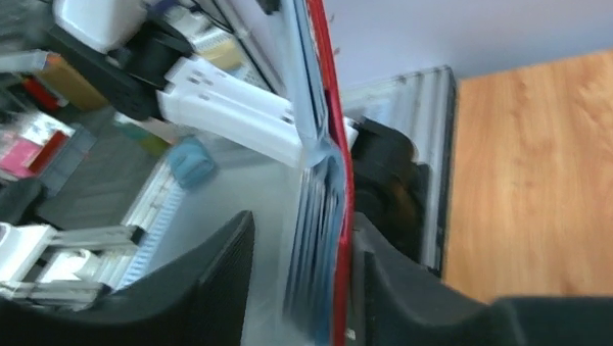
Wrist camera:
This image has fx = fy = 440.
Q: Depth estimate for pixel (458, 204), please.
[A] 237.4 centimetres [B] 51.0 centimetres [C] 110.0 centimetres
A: [B]
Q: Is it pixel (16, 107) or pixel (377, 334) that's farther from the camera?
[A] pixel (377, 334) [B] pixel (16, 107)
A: [B]
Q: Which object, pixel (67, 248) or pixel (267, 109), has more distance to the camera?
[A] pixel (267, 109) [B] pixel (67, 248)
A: [B]
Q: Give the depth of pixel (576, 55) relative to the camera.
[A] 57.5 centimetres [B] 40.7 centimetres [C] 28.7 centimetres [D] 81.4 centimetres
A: [A]
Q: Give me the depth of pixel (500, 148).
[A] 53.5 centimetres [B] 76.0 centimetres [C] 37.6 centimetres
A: [A]
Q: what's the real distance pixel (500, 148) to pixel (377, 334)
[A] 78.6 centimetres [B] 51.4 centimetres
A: [B]
